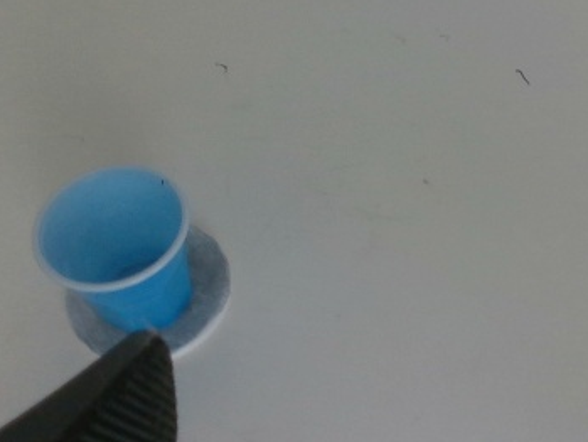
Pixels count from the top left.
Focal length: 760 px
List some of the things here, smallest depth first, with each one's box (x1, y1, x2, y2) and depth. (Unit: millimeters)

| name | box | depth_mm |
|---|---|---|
| blue plastic cup | [35, 167, 192, 332] | 408 |
| gray round coaster | [66, 226, 231, 358] | 442 |

